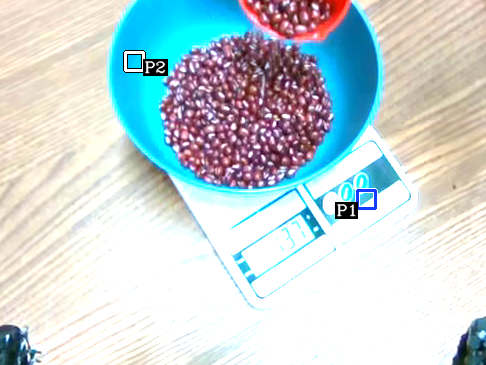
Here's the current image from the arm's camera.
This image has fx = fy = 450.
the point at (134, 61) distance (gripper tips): 25.0 centimeters
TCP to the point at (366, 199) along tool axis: 23.3 centimeters
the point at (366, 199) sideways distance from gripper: 8.9 centimeters to the right
